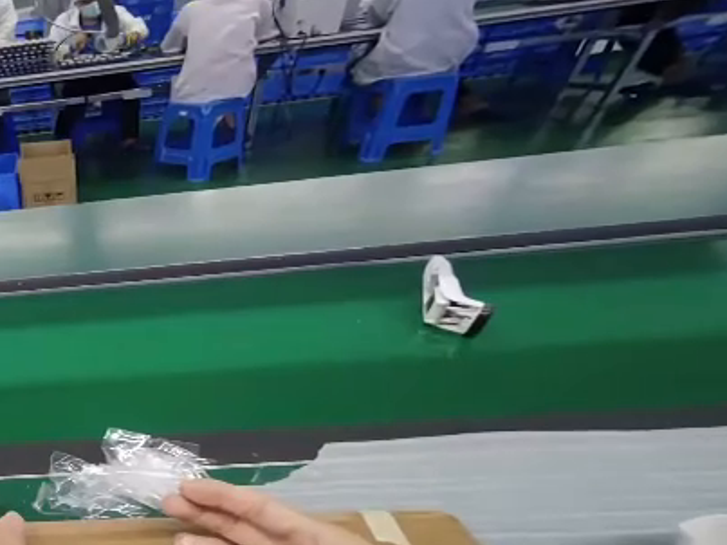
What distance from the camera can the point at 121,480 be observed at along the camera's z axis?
1.109 feet

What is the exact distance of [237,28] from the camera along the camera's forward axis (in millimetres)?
3393

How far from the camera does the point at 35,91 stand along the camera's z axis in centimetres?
443.8

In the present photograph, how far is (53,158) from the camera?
2.917 meters

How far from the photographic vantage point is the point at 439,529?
37.8 cm
